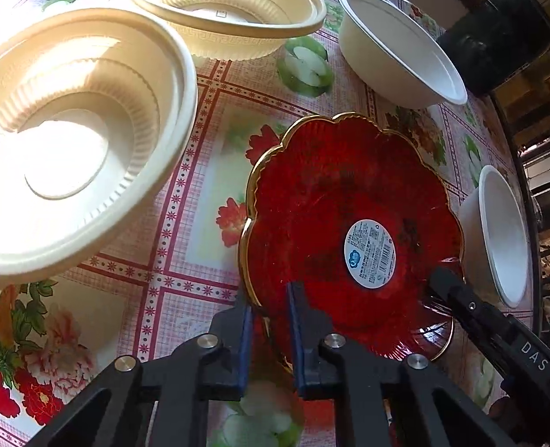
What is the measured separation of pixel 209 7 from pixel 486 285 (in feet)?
1.062

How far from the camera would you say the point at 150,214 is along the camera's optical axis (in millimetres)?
123

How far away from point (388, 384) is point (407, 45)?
31.0 centimetres

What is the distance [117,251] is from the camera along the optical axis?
0.370 ft

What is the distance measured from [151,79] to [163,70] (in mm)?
16

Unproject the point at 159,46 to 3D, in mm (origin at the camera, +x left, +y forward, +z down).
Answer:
(56, 102, -85)

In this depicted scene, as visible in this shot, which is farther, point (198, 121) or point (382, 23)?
point (382, 23)

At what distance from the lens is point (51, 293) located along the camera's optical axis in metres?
0.094

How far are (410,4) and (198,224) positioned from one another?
1.992 feet

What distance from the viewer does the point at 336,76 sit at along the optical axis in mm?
200

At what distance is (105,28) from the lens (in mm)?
98

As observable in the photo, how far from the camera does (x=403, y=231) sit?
0.564 feet

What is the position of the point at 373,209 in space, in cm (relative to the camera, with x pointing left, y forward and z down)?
(-6.4, 16.8, -0.9)

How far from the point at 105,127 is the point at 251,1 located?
0.567 feet

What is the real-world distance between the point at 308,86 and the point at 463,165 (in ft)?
0.664

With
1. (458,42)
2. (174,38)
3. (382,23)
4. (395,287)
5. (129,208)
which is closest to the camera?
(129,208)

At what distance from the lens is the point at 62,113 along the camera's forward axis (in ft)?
0.373

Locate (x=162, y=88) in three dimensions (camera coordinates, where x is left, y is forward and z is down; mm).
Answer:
(54, 111, -65)

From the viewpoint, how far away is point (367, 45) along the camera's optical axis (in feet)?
0.524

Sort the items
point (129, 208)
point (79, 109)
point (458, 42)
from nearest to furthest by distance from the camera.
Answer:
point (129, 208) → point (79, 109) → point (458, 42)

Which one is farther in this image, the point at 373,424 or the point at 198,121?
the point at 198,121

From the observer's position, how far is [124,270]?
0.367 feet

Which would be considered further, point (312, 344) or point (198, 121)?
point (198, 121)
